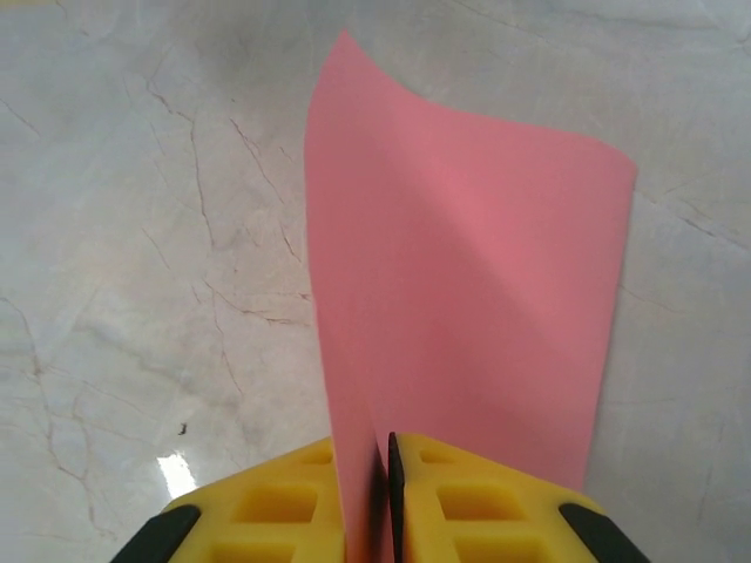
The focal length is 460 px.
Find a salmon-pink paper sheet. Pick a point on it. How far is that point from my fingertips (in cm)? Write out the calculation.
Where the fingertips would meet: pixel (377, 456), depth ≈ 9.3 cm
Salmon-pink paper sheet: pixel (467, 233), depth ≈ 13.4 cm
Forward = object depth − fingertip depth = 13.4 − 9.3 = 4.1 cm
Right of the fingertips ≈ 2.7 cm
Down from the fingertips ≈ -4.9 cm
Straight-line distance = √(forward² + right² + down²) = √(4.1² + 2.7² + (-4.9)²) = 6.9 cm
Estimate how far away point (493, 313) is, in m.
0.123
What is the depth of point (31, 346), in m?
0.149
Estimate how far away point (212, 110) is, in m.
0.179
